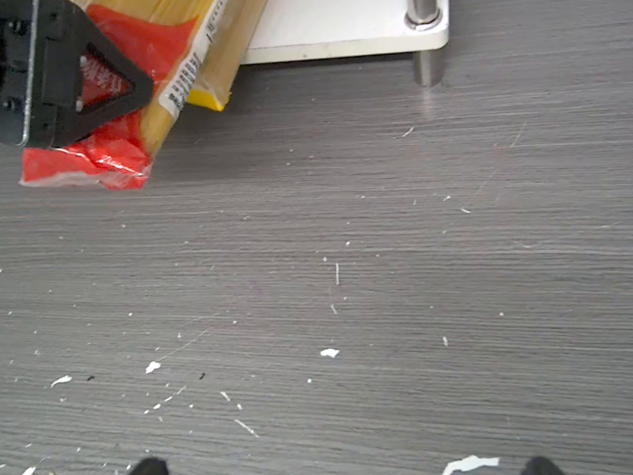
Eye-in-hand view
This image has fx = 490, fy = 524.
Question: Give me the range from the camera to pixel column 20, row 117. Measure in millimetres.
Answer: Pixel column 20, row 117 sits about 234 millimetres away.

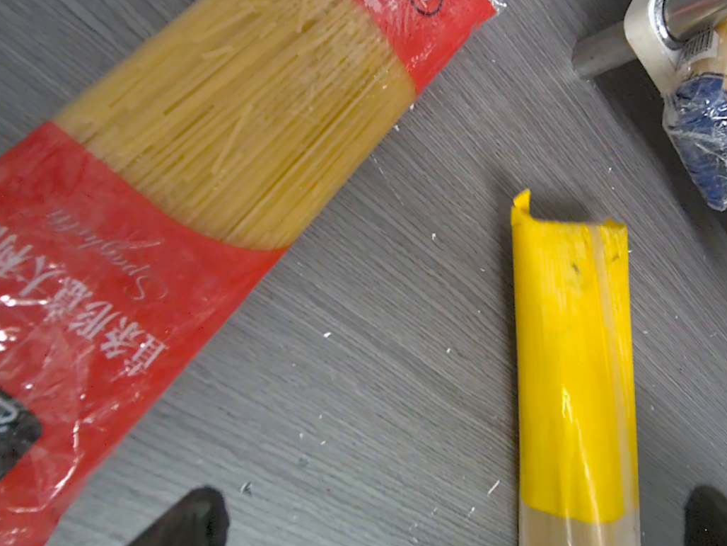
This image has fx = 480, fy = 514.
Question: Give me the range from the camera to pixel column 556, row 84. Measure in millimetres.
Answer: Pixel column 556, row 84 sits about 286 millimetres away.

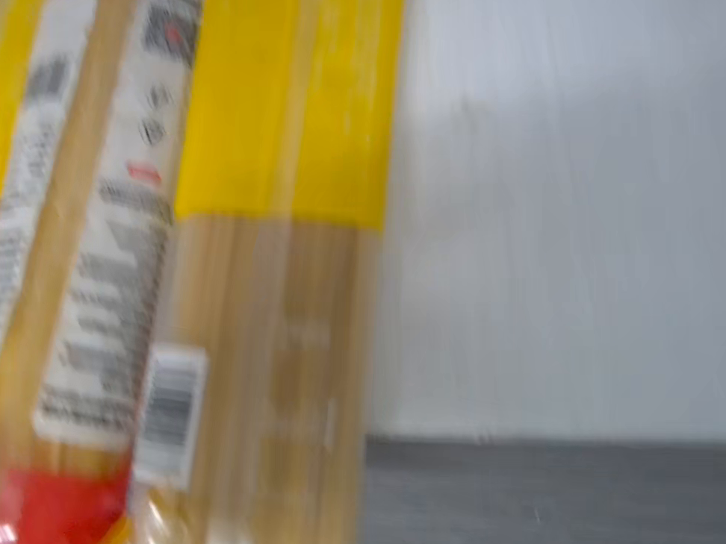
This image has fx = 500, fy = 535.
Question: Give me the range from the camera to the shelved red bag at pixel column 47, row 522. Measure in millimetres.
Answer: The shelved red bag at pixel column 47, row 522 sits about 131 millimetres away.

